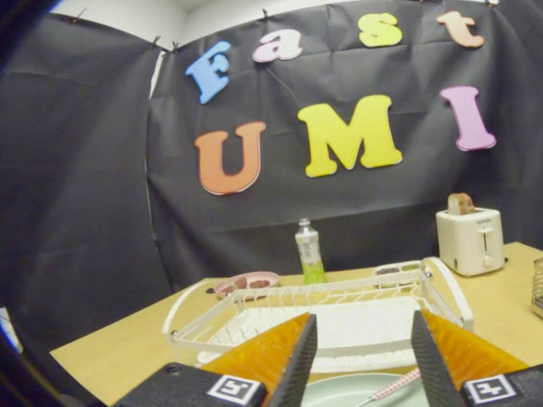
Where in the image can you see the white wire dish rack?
[328,303]

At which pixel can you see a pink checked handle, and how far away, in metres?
(396, 386), 0.192 metres

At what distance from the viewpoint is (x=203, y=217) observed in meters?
1.085

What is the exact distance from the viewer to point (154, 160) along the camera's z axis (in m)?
1.184

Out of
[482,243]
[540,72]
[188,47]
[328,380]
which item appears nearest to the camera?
[328,380]

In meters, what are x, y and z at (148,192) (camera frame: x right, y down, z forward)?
(-0.606, -0.062, 1.190)

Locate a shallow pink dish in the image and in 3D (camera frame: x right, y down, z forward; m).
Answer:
(247,283), at (-0.091, 0.282, 0.824)

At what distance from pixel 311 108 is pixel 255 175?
34.7 cm

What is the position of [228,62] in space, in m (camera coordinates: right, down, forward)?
(-0.268, -0.728, 1.077)

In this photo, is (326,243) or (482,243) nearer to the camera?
(482,243)

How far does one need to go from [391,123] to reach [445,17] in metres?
0.707

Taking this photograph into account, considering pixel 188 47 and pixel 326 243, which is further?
pixel 188 47

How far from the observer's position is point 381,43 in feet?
2.730

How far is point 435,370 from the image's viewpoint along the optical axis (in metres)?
0.070

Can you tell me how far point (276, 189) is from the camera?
3.207ft

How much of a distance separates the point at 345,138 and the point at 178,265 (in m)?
0.907

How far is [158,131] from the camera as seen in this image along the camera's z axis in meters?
1.190

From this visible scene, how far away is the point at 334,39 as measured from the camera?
90.3 cm

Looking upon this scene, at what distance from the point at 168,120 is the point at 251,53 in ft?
1.673

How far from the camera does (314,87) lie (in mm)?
930
